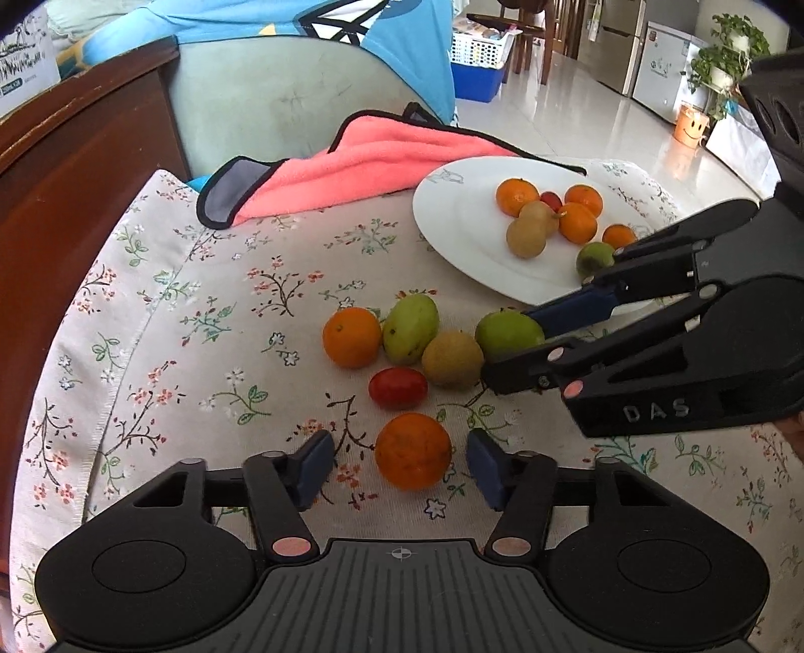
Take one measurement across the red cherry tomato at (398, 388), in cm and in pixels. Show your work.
Real span ~ 2.8 cm
Endpoints: (368, 388), (428, 388)
Apparent span = 428 - 368 = 60 px
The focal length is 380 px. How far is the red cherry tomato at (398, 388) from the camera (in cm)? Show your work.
Distance from the camera = focal length * real span / apparent span = 380 * 2.8 / 60 = 17.7 cm
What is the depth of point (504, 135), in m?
1.189
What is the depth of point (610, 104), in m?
1.773
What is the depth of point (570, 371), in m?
0.127
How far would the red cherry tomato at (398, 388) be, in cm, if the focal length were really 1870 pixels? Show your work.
Distance from the camera = focal length * real span / apparent span = 1870 * 2.8 / 60 = 87.3 cm
